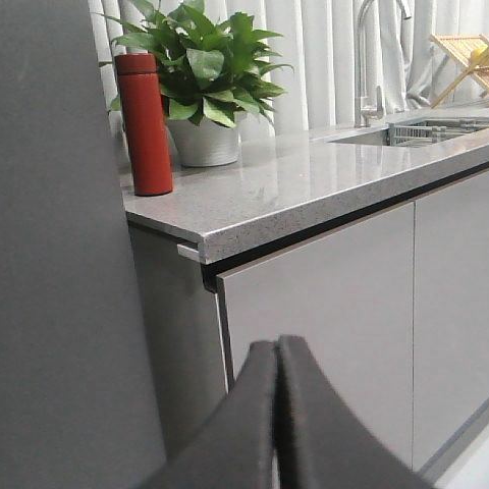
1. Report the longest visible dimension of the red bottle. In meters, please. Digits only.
0.230
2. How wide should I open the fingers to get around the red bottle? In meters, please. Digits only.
0.068
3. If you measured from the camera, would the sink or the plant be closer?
plant
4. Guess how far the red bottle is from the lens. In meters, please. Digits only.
0.818
